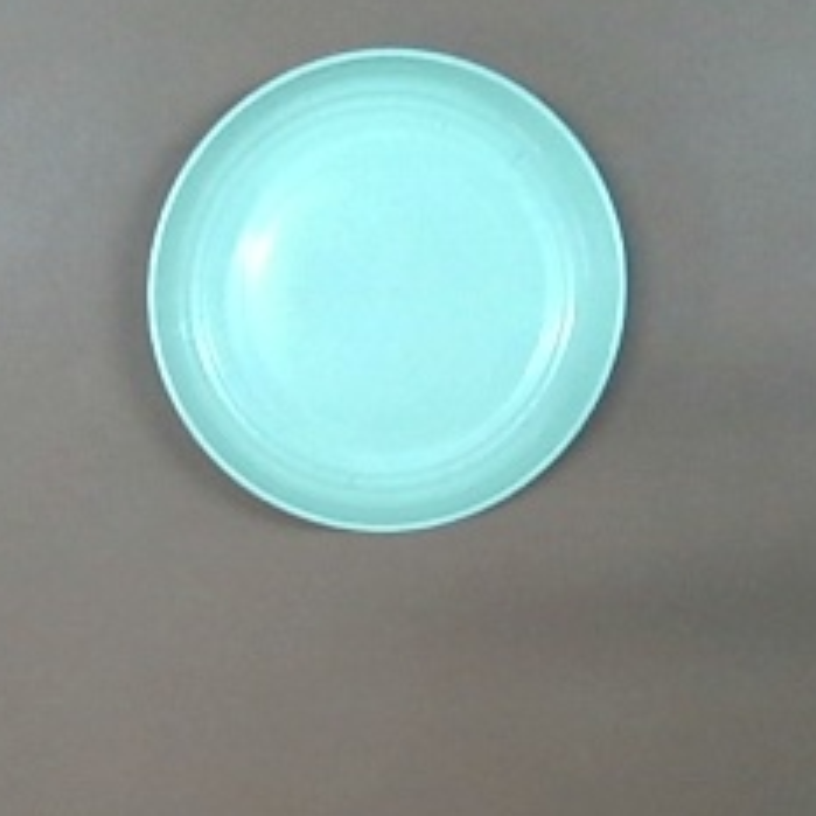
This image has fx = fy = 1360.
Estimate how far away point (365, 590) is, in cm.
61.5
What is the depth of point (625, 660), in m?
0.618
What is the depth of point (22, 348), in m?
0.598
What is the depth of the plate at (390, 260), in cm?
56.1
